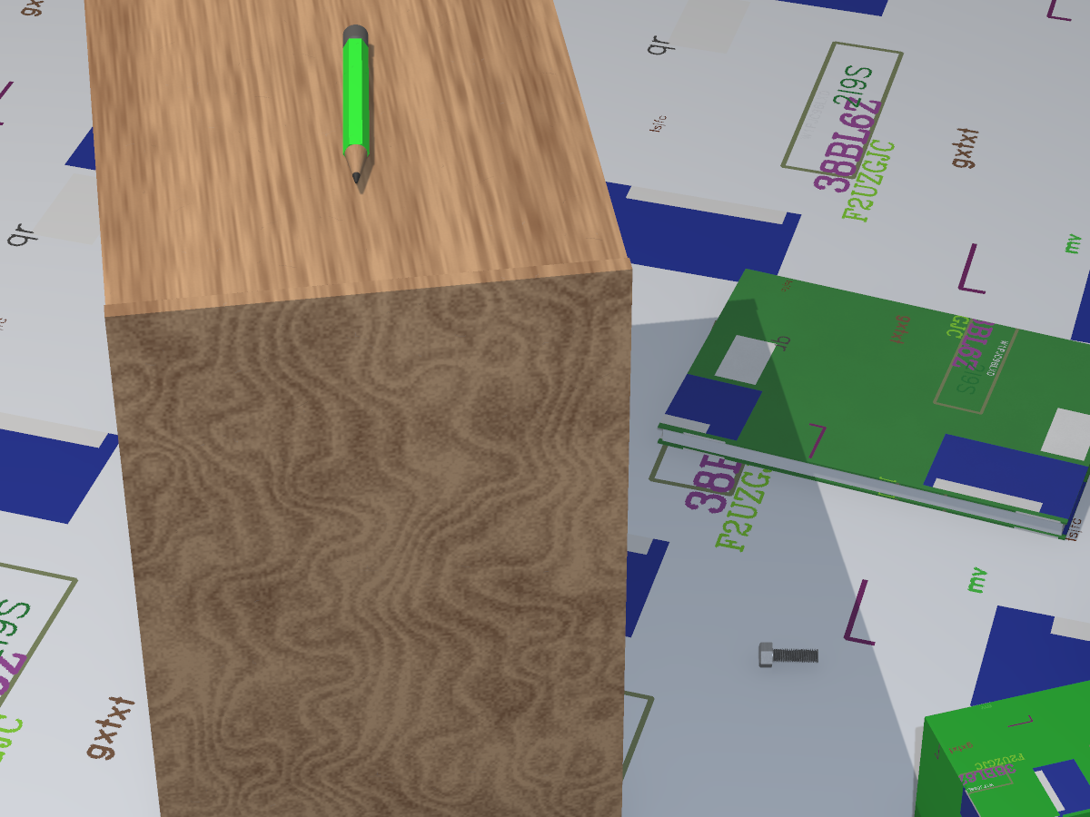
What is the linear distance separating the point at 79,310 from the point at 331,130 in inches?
15.57

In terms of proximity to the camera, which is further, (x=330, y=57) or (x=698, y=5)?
(x=698, y=5)

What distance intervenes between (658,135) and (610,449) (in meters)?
0.521

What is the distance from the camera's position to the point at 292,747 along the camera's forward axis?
1.185m

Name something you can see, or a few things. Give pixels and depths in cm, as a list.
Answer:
- pencil (355,99): 113.4 cm

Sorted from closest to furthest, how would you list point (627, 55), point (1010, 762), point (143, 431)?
point (143, 431) < point (1010, 762) < point (627, 55)

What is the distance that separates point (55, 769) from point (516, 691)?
0.671 ft

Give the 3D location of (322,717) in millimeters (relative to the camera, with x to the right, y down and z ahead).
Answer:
(-83, 115, 1178)

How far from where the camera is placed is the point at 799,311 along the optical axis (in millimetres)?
1481

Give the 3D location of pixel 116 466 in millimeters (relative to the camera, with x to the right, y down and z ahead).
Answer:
(-191, 26, 1409)

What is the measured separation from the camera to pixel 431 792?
3.973 ft

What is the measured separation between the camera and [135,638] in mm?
1322

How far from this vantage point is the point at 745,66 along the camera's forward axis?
65.50 inches

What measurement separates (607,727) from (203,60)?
0.294 metres

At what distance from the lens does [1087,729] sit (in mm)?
1177

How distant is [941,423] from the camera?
1416 mm

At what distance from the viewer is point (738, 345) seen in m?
1.461

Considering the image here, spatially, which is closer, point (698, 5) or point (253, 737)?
point (253, 737)
